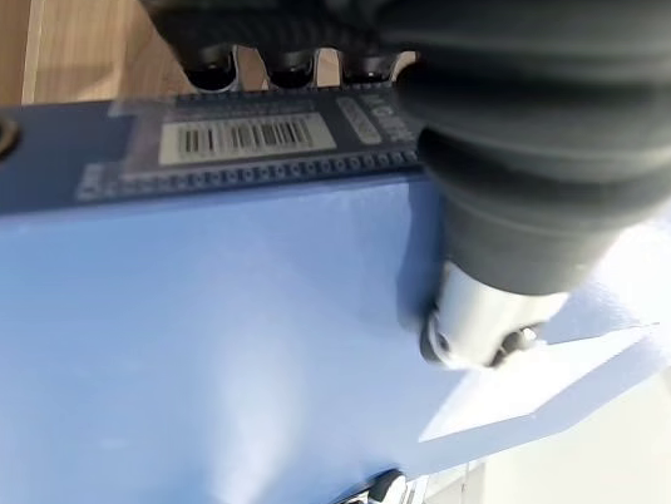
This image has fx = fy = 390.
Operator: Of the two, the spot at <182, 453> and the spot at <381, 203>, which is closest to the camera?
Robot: The spot at <381, 203>
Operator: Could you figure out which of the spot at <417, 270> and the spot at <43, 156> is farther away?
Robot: The spot at <417, 270>
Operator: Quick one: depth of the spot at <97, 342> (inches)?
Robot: 3.2 inches
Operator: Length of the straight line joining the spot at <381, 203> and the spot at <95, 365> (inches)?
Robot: 2.8 inches
